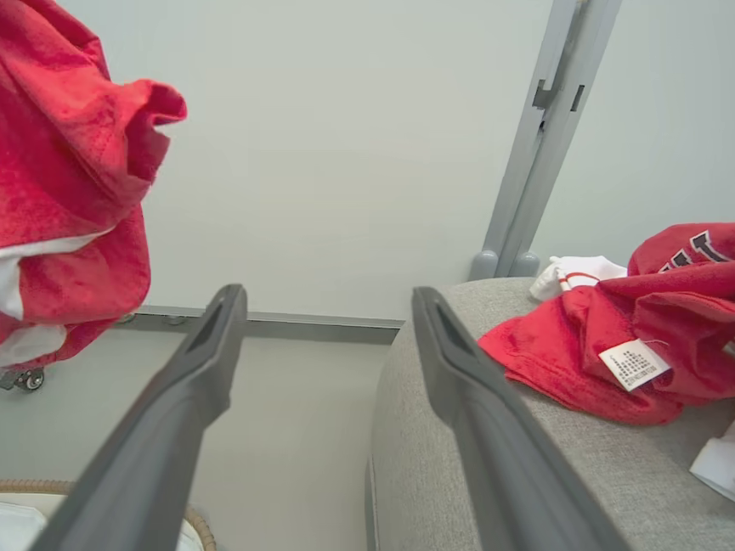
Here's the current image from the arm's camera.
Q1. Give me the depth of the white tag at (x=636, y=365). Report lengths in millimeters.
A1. 264 millimeters.

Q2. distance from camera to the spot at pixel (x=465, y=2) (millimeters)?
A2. 521 millimeters.

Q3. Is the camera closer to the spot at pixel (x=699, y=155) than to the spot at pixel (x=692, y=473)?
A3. No.

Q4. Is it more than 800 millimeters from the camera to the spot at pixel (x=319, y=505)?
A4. No.

